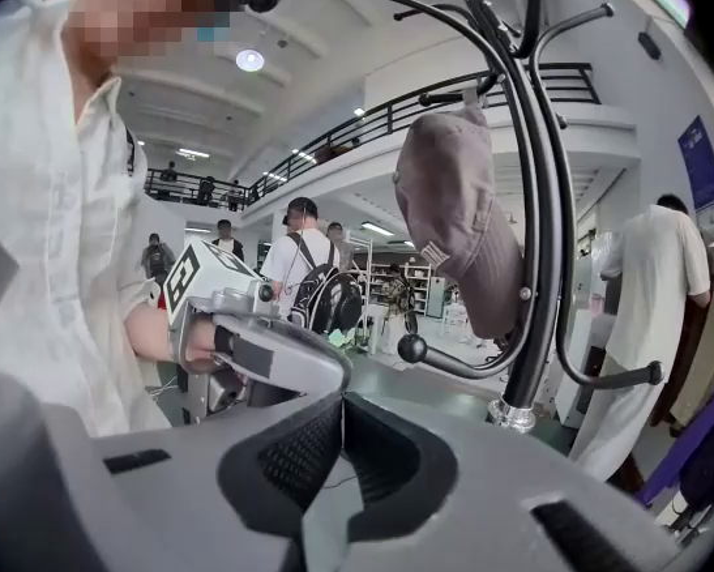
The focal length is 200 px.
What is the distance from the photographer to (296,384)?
0.357 ft

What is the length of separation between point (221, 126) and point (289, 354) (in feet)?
26.624

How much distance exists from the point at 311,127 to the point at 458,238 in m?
5.693

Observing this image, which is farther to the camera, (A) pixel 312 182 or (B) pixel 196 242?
(A) pixel 312 182

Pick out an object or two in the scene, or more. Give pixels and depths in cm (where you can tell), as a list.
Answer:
- pole (537, 229)
- cap (452, 216): 16.7 cm

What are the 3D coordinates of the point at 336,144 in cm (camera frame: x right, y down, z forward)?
(-34.1, -255.2, 313.3)

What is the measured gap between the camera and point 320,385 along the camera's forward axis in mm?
109

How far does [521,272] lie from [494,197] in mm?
69

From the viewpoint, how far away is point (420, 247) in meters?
0.215

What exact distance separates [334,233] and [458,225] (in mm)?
2294

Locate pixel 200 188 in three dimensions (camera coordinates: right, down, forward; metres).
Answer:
(-4.325, -2.793, 4.295)

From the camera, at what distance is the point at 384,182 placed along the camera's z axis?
241.4 centimetres

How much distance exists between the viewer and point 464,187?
15.5cm

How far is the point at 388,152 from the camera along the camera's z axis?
212.9cm

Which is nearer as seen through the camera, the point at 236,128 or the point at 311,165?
the point at 311,165

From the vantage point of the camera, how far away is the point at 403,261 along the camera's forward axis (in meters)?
5.480

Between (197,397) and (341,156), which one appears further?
(341,156)

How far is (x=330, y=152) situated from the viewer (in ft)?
10.205
